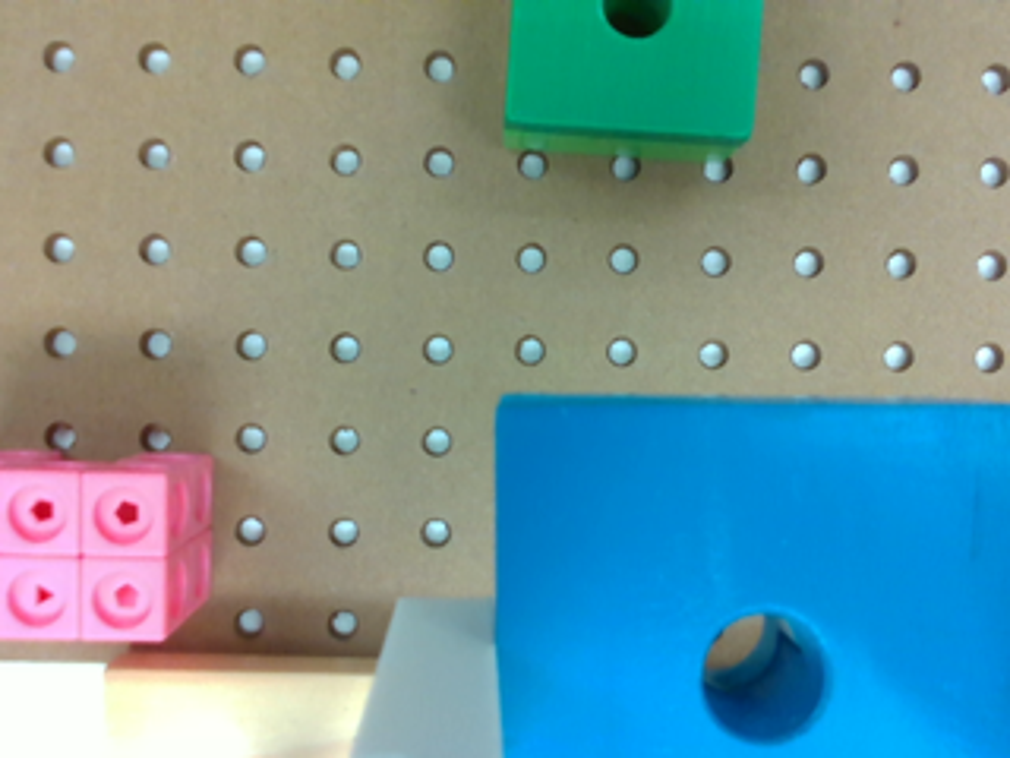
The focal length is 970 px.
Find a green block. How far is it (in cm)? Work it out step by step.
Pixel: (610, 77)
Edges: (509, 80), (755, 80)
Apparent size = 755 - 509 = 246 px
True size ≈ 5.9 cm
Distance from the camera = focal length * true size / apparent size = 970 * 5.9 / 246 = 23.3 cm
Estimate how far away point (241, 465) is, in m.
0.264
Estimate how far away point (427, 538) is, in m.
0.268
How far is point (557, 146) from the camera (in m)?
0.256
